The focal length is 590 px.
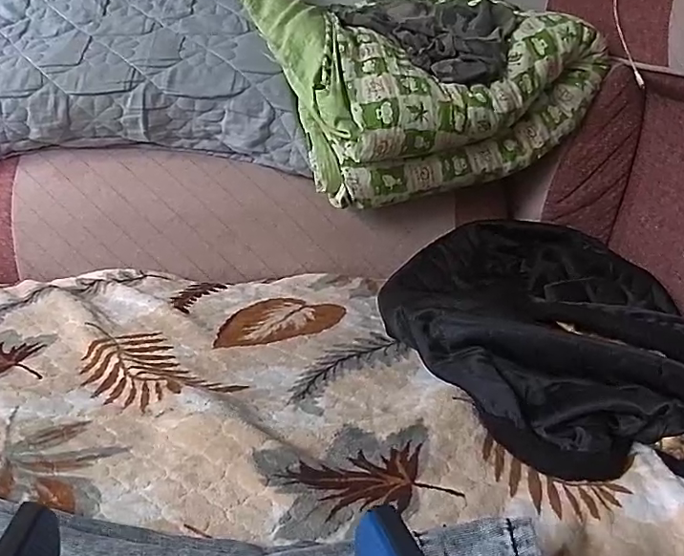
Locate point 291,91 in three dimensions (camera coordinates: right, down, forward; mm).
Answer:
(-57, -247, 751)

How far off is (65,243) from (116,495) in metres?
0.490

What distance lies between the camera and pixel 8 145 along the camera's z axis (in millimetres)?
735

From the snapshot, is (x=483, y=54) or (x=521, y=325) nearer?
(x=521, y=325)

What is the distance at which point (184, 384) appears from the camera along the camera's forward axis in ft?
1.655

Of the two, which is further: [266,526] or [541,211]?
[541,211]

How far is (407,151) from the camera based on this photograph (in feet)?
2.318

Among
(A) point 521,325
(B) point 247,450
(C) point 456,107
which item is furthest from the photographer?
(C) point 456,107

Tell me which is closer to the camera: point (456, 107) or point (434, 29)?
point (456, 107)

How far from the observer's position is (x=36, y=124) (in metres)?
0.722

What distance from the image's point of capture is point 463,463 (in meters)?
0.447

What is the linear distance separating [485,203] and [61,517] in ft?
2.317

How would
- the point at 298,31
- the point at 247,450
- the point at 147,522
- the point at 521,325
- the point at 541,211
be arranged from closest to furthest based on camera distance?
1. the point at 147,522
2. the point at 247,450
3. the point at 521,325
4. the point at 298,31
5. the point at 541,211

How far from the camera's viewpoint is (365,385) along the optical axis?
54.0cm

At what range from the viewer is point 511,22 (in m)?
0.761

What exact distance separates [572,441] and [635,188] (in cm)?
52.6

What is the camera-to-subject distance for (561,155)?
0.821 meters

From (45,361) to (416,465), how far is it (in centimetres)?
37.5

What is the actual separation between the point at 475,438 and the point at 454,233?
0.349 meters

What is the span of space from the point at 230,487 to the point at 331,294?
378 millimetres

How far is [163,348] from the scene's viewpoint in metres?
0.575

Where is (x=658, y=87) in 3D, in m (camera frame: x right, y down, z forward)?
(0.464, -0.278, 0.722)

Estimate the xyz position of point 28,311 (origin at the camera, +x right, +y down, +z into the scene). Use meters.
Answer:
(-0.373, 0.035, 0.632)
